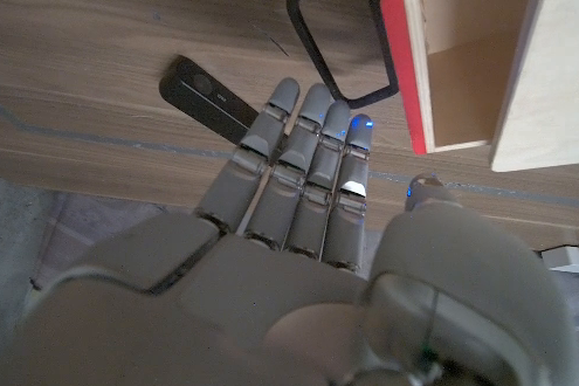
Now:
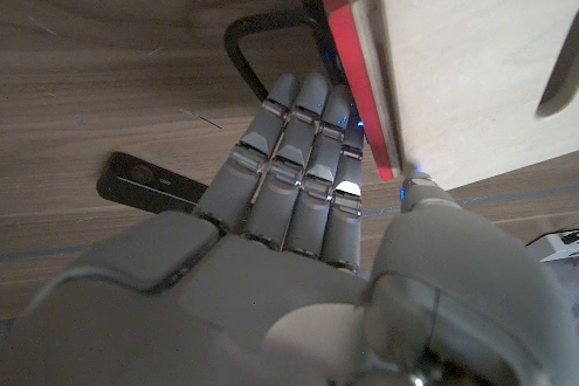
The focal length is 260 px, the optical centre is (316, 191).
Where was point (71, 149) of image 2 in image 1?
[141, 42]
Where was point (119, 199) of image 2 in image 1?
[178, 104]
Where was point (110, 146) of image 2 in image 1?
[178, 49]
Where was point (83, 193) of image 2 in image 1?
[142, 90]
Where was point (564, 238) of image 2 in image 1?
out of view
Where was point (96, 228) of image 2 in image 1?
[146, 127]
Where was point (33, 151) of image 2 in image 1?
[105, 36]
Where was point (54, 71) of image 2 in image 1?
out of view
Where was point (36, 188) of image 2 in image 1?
[101, 75]
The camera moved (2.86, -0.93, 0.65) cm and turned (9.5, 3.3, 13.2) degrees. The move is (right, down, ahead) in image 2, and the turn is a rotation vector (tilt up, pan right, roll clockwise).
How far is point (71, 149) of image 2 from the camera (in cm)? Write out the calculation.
In image 1: (141, 42)
Lens distortion: small, but non-square pixels can throw off triangulation
Depth ≈ 24.3 cm
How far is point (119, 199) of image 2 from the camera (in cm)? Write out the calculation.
In image 1: (178, 104)
Lens distortion: small, but non-square pixels can throw off triangulation
Depth ≈ 25.8 cm
